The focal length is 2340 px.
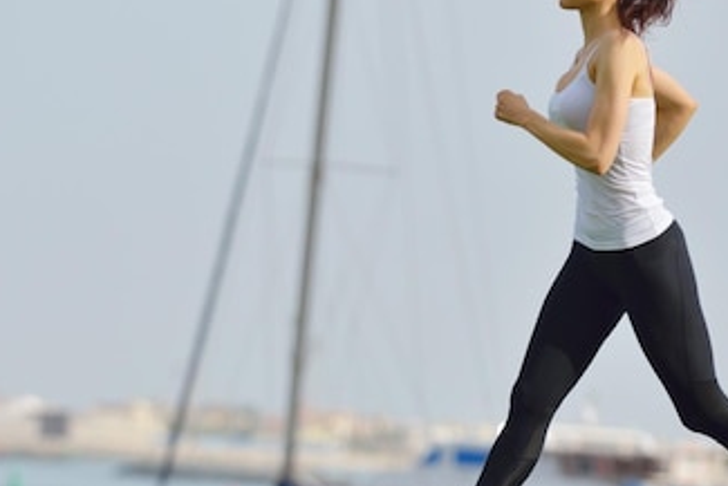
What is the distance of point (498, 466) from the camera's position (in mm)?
7544

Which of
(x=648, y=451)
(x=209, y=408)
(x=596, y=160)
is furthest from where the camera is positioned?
(x=648, y=451)

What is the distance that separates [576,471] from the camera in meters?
47.0

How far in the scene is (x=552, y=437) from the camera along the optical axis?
5466 cm

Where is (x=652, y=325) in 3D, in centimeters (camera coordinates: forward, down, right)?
(729, 26, 89)

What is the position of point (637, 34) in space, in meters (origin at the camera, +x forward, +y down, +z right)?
(7.50, -0.66, 0.87)

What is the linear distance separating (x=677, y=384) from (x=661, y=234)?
0.47 metres

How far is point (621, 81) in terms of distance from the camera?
7.22 metres

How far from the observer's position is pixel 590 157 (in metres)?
7.13

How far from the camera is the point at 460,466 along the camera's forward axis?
46682 mm

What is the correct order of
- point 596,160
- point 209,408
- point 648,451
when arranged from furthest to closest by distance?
point 648,451, point 209,408, point 596,160

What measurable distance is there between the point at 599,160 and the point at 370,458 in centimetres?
4893

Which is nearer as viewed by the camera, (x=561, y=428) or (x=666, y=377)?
(x=666, y=377)

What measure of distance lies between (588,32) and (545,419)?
1250mm

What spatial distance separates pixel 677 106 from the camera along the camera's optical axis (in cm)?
755

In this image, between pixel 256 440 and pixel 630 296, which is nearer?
pixel 630 296

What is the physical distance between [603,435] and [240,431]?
849 cm

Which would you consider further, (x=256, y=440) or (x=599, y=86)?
(x=256, y=440)

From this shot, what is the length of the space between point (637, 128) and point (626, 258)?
0.41m

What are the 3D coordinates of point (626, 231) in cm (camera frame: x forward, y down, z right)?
(727, -3, 81)

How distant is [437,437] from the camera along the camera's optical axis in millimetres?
54054

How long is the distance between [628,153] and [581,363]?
716 millimetres

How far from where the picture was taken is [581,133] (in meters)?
7.19
